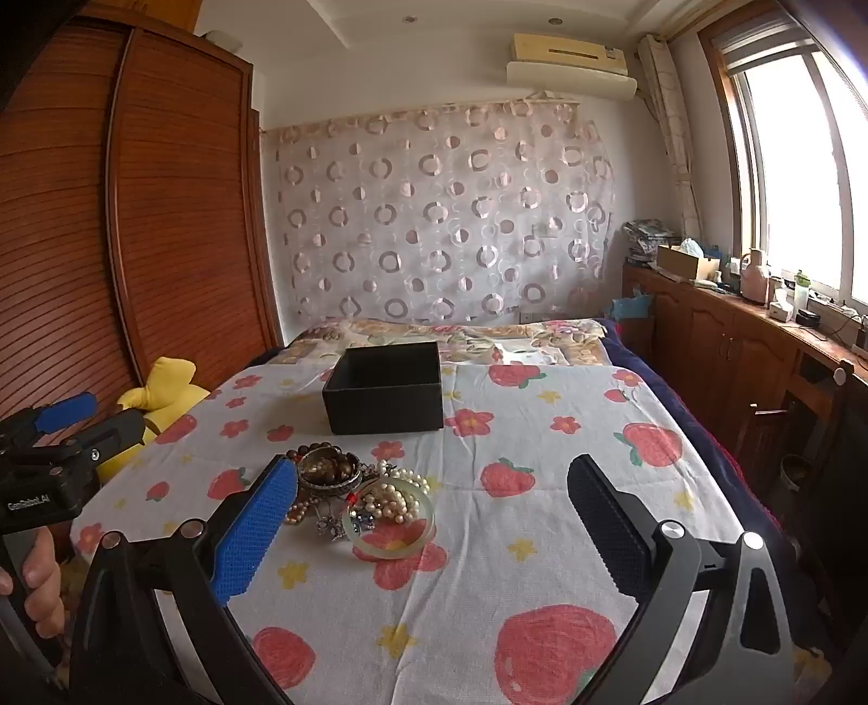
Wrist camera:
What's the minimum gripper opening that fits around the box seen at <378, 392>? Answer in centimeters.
12.6
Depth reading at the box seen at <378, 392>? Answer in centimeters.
34.0
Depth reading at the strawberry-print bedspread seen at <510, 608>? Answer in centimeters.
16.8
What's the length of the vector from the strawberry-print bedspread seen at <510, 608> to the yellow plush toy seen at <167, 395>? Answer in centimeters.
79.8
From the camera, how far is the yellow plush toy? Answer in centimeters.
59.7
